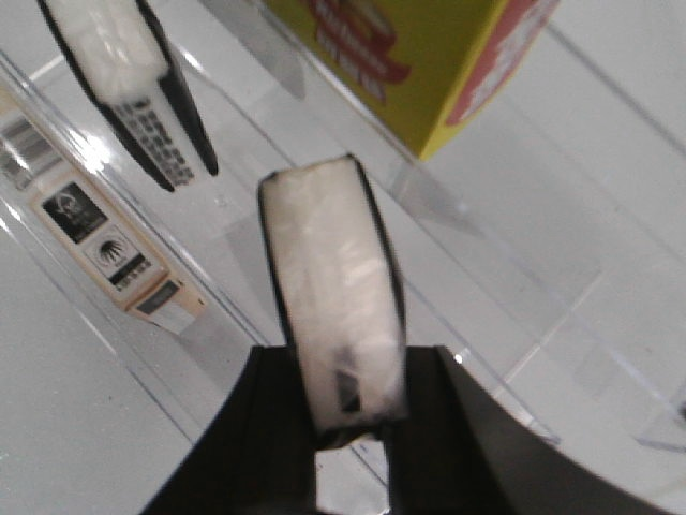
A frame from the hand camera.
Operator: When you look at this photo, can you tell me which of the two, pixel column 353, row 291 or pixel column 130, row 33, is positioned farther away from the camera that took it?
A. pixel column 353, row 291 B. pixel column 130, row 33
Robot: B. pixel column 130, row 33
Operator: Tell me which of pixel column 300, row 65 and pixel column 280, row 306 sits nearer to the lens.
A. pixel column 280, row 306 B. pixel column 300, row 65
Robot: A. pixel column 280, row 306
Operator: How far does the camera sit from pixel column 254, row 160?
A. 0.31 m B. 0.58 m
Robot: A. 0.31 m
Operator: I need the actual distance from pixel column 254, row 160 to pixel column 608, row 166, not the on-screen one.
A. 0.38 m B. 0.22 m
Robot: B. 0.22 m
